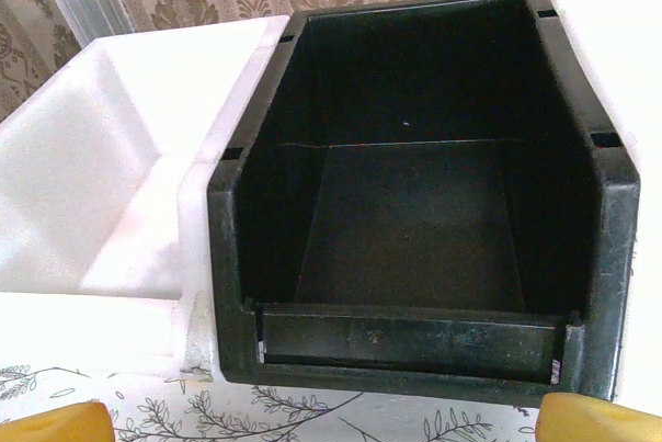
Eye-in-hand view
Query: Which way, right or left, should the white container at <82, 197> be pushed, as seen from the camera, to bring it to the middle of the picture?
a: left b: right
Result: b: right
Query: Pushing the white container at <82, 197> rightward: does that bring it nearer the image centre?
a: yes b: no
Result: a: yes
